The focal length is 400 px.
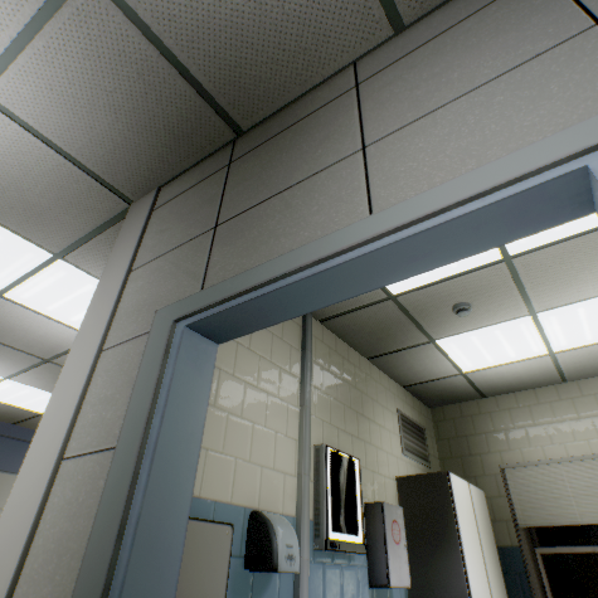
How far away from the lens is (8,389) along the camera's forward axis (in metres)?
5.80

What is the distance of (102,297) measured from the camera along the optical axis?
2.28 m

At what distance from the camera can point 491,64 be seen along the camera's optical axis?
1.34m

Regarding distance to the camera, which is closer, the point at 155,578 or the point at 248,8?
the point at 155,578

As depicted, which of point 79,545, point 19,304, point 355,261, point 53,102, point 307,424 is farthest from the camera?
point 19,304

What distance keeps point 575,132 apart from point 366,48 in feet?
4.07

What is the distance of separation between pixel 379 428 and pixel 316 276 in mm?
3489

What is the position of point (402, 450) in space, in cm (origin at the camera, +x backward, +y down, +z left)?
(-474, 171, -119)

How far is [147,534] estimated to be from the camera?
133 centimetres

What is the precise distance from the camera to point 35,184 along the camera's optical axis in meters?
2.67

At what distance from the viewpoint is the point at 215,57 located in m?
1.93

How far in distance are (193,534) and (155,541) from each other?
3.24 ft

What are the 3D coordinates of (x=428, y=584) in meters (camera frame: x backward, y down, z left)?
(-3.74, 2.51, -1.16)

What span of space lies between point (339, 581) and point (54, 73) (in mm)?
3732

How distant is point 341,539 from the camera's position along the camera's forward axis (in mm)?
3119

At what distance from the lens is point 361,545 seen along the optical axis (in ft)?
10.8

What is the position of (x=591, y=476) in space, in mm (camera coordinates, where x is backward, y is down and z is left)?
(-4555, 1959, -3265)

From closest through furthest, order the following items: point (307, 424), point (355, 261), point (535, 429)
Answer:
1. point (355, 261)
2. point (307, 424)
3. point (535, 429)

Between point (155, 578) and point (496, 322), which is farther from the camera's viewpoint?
point (496, 322)

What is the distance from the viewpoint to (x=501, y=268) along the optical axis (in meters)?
3.25

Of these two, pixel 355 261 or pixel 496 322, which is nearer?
pixel 355 261

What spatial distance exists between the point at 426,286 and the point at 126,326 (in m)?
2.48

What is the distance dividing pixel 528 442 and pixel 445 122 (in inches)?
199
